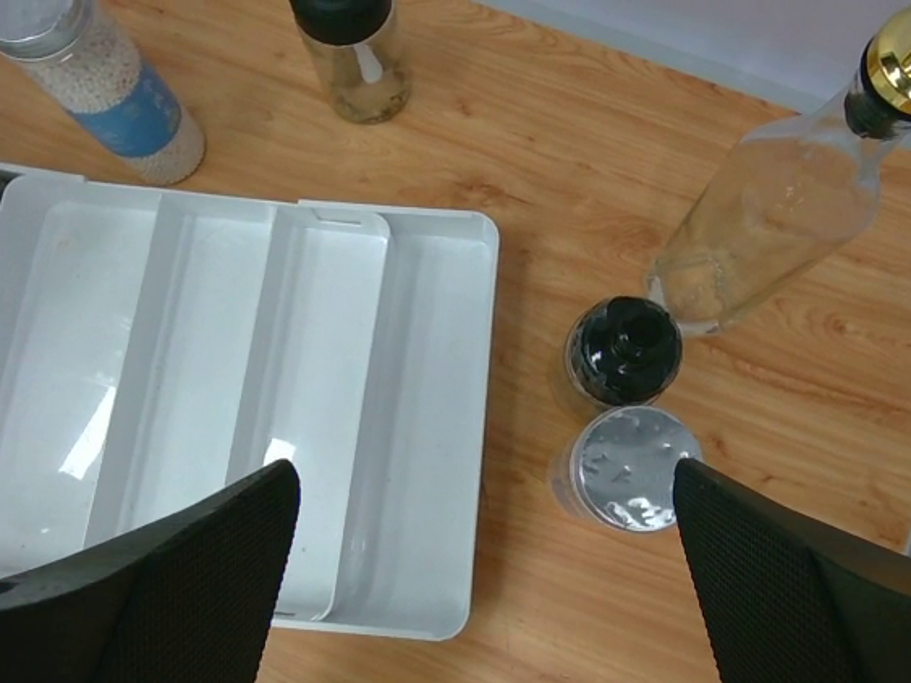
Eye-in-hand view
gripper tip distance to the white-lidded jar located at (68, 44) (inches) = 14
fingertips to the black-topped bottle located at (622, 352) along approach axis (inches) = 5
